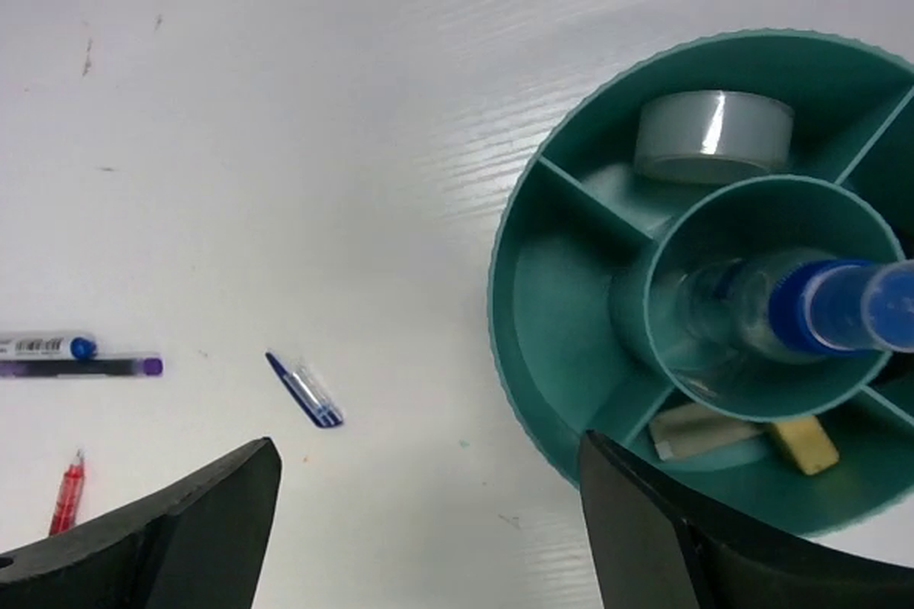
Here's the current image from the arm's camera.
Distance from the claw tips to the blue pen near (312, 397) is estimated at 16.1 cm.
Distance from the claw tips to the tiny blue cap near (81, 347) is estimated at 24.7 cm.
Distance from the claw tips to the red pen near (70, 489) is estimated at 27.1 cm.
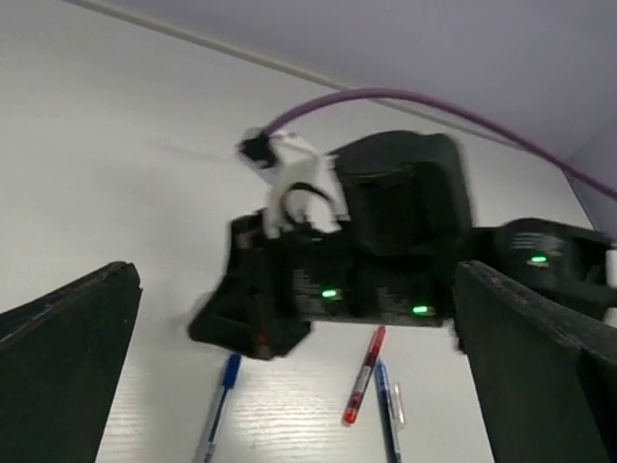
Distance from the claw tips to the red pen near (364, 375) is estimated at 38.1 cm.
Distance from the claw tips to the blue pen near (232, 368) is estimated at 31.7 cm.
